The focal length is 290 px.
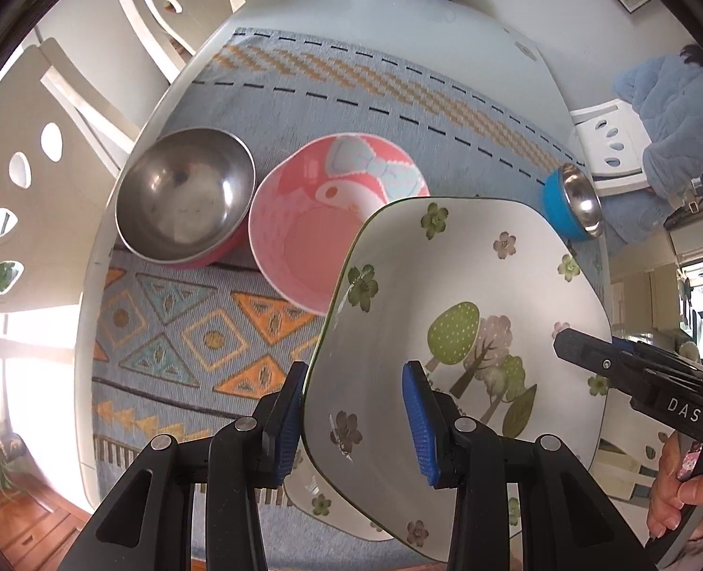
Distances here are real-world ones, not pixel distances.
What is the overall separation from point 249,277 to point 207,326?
0.057 metres

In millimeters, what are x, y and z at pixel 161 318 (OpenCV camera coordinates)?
(-166, 27, 214)

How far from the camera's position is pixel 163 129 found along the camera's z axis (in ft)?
0.786

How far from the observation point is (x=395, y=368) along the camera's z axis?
140 millimetres

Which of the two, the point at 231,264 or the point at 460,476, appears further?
the point at 231,264

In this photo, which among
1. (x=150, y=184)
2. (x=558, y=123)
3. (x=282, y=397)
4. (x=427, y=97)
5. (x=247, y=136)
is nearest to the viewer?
(x=282, y=397)

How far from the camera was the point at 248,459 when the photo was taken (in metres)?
0.065

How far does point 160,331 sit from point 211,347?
0.168 feet

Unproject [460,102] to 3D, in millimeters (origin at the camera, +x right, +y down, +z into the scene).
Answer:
(163, -279, 356)

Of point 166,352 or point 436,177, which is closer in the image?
point 166,352

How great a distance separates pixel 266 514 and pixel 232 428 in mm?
223

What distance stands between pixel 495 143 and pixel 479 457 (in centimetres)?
42.9

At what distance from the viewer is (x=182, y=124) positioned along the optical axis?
0.246 metres

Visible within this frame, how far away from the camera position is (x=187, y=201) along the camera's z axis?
23.0 centimetres

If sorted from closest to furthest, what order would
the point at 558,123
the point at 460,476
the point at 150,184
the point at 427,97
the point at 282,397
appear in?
the point at 460,476 → the point at 282,397 → the point at 150,184 → the point at 427,97 → the point at 558,123

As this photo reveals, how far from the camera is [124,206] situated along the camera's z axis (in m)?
0.167

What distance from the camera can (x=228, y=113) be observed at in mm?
262

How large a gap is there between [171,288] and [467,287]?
0.232m

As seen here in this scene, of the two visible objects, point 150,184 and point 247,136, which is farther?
point 247,136

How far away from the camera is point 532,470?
5.7cm

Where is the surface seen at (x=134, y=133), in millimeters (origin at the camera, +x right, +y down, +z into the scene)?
(-332, -235, 309)

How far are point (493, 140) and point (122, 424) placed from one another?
56.6 centimetres

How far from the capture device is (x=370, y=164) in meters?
0.223
